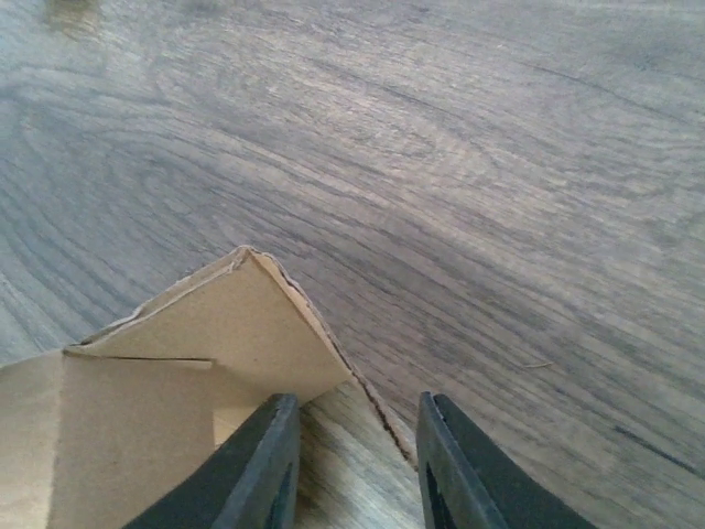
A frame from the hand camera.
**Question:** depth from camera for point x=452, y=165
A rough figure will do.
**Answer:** Roughly 0.21 metres

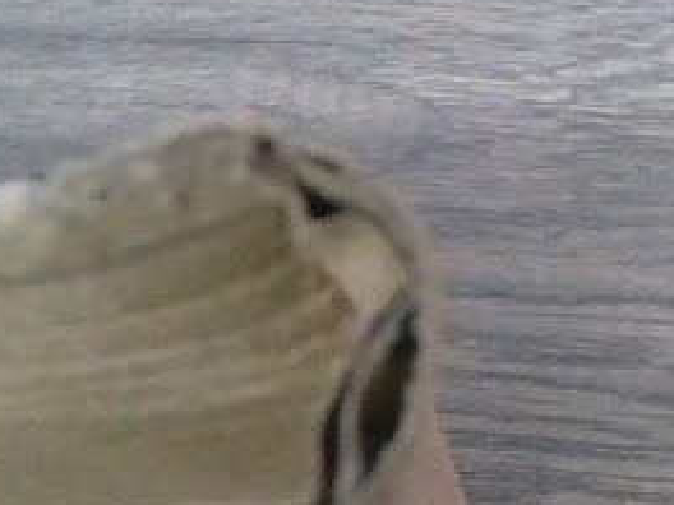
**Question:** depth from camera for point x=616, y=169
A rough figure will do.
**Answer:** Roughly 0.21 metres

